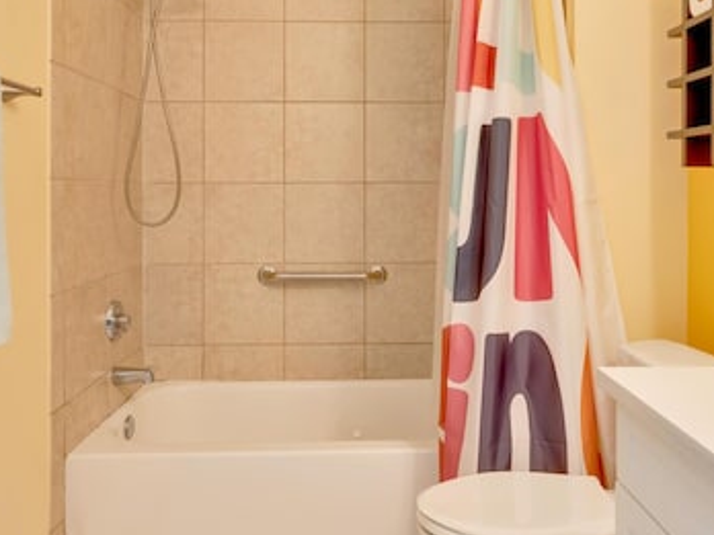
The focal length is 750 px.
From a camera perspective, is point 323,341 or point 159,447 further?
point 323,341

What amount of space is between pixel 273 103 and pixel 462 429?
1515mm

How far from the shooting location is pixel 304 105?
9.43 ft

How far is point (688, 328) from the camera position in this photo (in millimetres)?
2036

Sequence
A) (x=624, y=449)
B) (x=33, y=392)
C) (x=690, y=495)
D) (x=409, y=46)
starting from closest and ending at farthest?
(x=690, y=495), (x=624, y=449), (x=33, y=392), (x=409, y=46)

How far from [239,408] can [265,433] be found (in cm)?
13

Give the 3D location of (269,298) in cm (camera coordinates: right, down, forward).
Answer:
(-33, 11, 294)

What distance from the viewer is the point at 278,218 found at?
2.92m

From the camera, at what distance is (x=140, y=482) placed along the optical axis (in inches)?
83.9

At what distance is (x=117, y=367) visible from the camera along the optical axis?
2.57m

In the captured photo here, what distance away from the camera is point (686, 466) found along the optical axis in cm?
84

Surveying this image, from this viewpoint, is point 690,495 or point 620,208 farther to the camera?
point 620,208

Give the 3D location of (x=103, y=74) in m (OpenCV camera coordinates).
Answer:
(-0.81, -0.62, 2.44)

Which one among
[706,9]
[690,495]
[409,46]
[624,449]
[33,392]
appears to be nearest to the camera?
[690,495]

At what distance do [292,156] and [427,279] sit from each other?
0.71 metres

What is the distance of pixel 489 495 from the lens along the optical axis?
1665mm

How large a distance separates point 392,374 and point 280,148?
38.4 inches

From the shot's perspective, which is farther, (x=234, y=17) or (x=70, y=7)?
(x=234, y=17)

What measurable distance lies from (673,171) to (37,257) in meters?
1.71

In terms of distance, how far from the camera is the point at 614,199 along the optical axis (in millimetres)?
2029

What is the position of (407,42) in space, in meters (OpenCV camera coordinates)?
(0.20, -0.87, 2.84)

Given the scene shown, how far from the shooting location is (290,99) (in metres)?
2.87

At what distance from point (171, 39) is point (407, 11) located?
2.97 ft
